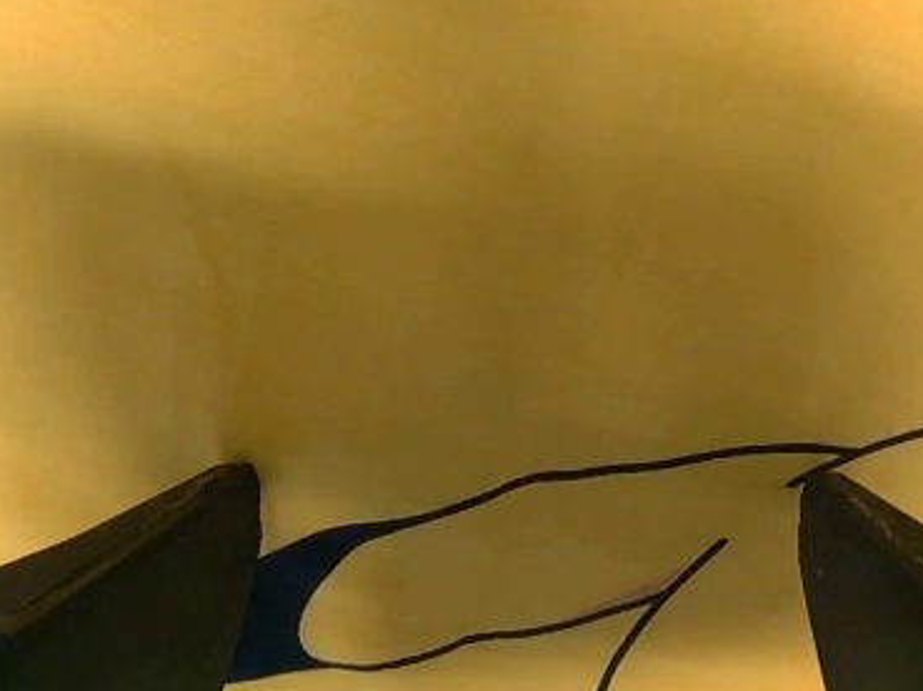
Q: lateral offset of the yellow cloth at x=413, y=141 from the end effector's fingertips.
Left 0.013 m.

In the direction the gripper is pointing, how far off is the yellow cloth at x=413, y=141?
0.017 m.

